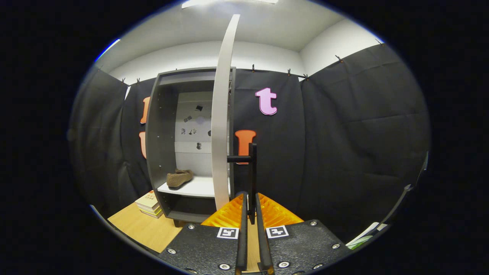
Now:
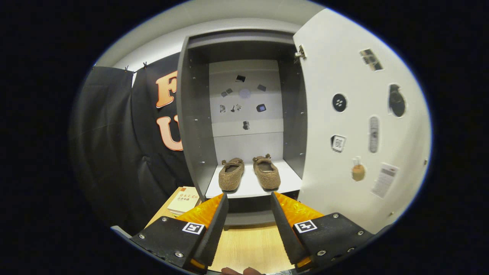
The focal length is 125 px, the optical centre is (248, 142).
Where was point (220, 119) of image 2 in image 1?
[181, 139]
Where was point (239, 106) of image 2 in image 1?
[195, 130]
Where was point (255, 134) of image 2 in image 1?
[205, 153]
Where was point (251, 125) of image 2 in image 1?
[202, 146]
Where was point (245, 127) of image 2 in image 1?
[198, 147]
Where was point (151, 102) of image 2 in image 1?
[137, 117]
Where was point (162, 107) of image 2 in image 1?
[144, 123]
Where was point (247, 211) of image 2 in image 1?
[191, 213]
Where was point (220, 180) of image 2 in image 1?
[166, 179]
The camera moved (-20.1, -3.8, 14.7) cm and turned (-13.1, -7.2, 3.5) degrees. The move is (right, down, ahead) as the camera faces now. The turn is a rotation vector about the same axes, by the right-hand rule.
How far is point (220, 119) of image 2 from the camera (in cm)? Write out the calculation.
Same point in image 1: (181, 139)
Lens distortion: too large to triangulate
Estimated depth ≈ 57.9 cm
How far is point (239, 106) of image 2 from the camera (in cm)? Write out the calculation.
Same point in image 1: (195, 130)
Lens distortion: too large to triangulate
Estimated depth ≈ 57.2 cm
